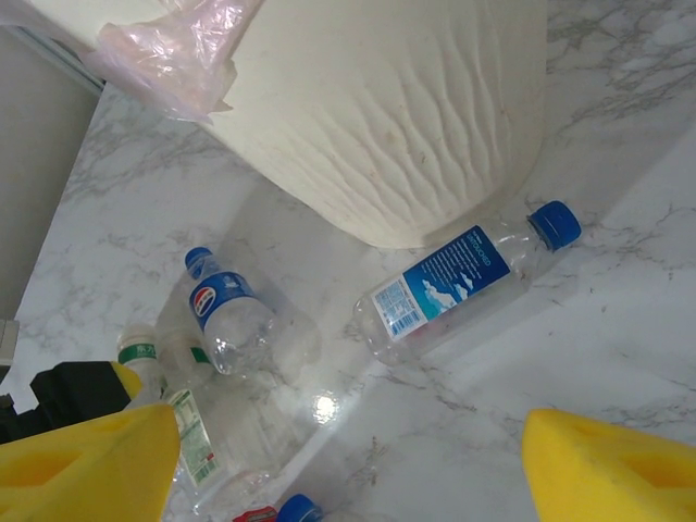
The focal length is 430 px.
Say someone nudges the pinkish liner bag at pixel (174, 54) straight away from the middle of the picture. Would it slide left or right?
Left
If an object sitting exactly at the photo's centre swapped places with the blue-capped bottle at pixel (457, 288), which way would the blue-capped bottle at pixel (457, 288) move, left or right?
Left
